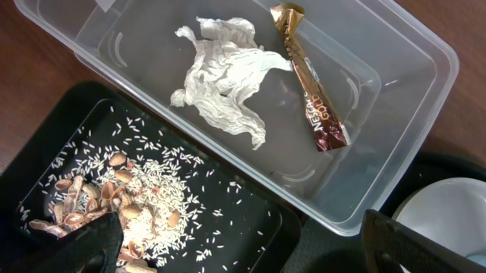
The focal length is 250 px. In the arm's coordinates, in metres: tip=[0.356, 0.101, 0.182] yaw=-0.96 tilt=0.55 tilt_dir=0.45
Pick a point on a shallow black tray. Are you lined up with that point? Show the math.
Shallow black tray: at (45, 152)
Spot straight below the gripper: (225, 181)
Error right in the image ≈ -0.189 m
Error up in the image ≈ 0.031 m
Image right, in the arm's axes = (cos(yaw), sin(yaw)) = (cos(-0.96), sin(-0.96)) = (0.574, -0.819)
Image up, in the arm's axes = (-sin(yaw), cos(yaw)) = (0.819, 0.574)
Move = error right * image right + error up * image up = -0.189 * (0.574, -0.819) + 0.031 * (0.819, 0.574) = (-0.083, 0.173) m
New position = tip + move = (0.356, 0.101) + (-0.083, 0.173) = (0.273, 0.274) m
Distance to move = sqrt((-0.083)^2 + 0.173^2) = 0.192 m
Lined up (within 0.02 m)? 0.192 >= 0.02, so no
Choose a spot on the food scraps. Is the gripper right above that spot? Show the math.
Food scraps: at (137, 196)
Spot straight below the gripper: (225, 181)
Error right in the image ≈ -0.095 m
Error up in the image ≈ -0.017 m
Image right, in the arm's axes = (cos(yaw), sin(yaw)) = (cos(-0.96), sin(-0.96)) = (0.574, -0.819)
Image up, in the arm's axes = (-sin(yaw), cos(yaw)) = (0.819, 0.574)
Move = error right * image right + error up * image up = -0.095 * (0.574, -0.819) + (-0.017) * (0.819, 0.574) = (-0.068, 0.068) m
New position = tip + move = (0.356, 0.101) + (-0.068, 0.068) = (0.288, 0.169) m
Distance to move = sqrt((-0.068)^2 + 0.068^2) = 0.096 m
Lined up (within 0.02 m)? 0.096 >= 0.02, so no
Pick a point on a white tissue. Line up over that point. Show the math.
White tissue: at (224, 80)
Spot straight below the gripper: (225, 181)
Error right in the image ≈ -0.004 m
Error up in the image ≈ 0.104 m
Image right, in the arm's axes = (cos(yaw), sin(yaw)) = (cos(-0.96), sin(-0.96)) = (0.574, -0.819)
Image up, in the arm's axes = (-sin(yaw), cos(yaw)) = (0.819, 0.574)
Move = error right * image right + error up * image up = -0.004 * (0.574, -0.819) + 0.104 * (0.819, 0.574) = (0.083, 0.063) m
New position = tip + move = (0.356, 0.101) + (0.083, 0.063) = (0.439, 0.164) m
Distance to move = sqrt(0.083^2 + 0.063^2) = 0.104 m
Lined up to begin with (within 0.02 m)? 0.104 >= 0.02, so no
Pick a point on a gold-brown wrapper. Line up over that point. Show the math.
Gold-brown wrapper: at (311, 92)
Spot straight below the gripper: (225, 181)
Error right in the image ≈ 0.092 m
Error up in the image ≈ 0.099 m
Image right, in the arm's axes = (cos(yaw), sin(yaw)) = (cos(-0.96), sin(-0.96)) = (0.574, -0.819)
Image up, in the arm's axes = (-sin(yaw), cos(yaw)) = (0.819, 0.574)
Move = error right * image right + error up * image up = 0.092 * (0.574, -0.819) + 0.099 * (0.819, 0.574) = (0.134, -0.019) m
New position = tip + move = (0.356, 0.101) + (0.134, -0.019) = (0.490, 0.082) m
Distance to move = sqrt(0.134^2 + (-0.019)^2) = 0.135 m
Lined up to begin with (within 0.02 m)? 0.135 >= 0.02, so no
